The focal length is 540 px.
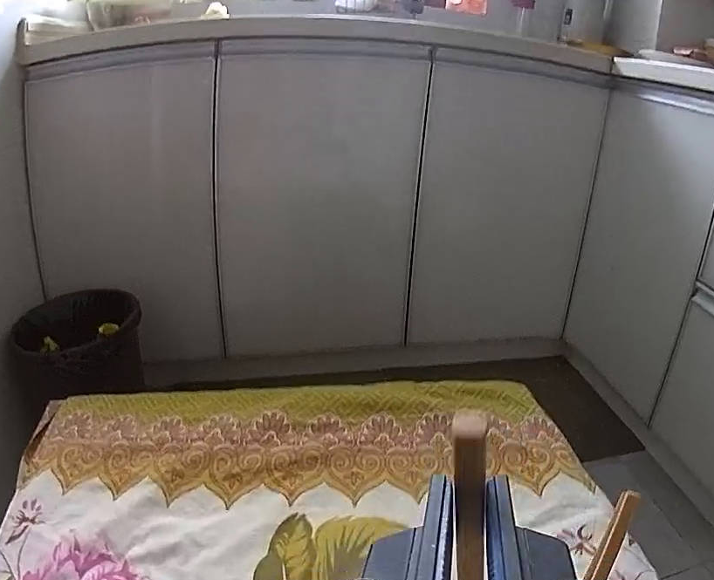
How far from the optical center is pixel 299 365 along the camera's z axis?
1.19 meters

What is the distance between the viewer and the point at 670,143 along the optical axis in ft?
2.79

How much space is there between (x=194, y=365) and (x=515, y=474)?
818mm

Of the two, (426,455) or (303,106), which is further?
(303,106)

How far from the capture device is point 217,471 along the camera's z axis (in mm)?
506

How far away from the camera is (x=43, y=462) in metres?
0.49

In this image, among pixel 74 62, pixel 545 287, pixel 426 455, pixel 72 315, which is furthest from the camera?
pixel 545 287

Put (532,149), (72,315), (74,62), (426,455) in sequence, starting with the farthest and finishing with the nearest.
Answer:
(532,149) → (72,315) → (74,62) → (426,455)

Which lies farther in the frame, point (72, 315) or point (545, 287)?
point (545, 287)

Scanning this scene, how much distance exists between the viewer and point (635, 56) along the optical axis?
47.00 inches

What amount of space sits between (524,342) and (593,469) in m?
0.40

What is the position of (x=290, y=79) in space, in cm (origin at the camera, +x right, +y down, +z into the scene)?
(-13.7, -38.8, 94.5)

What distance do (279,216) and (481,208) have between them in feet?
1.36

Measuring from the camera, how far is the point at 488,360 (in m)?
1.28

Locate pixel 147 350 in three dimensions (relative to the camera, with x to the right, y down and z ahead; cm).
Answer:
(-46.1, 11.5, 110.5)

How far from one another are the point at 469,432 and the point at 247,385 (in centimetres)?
111.2

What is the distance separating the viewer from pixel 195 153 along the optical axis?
0.97m

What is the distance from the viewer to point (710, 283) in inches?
30.09

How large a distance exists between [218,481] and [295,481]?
0.255 ft

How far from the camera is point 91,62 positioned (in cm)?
86.0

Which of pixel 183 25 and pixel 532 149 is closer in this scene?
pixel 183 25

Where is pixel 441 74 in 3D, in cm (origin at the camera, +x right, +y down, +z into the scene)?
(14.5, -42.1, 98.0)

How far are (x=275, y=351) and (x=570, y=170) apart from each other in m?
0.75
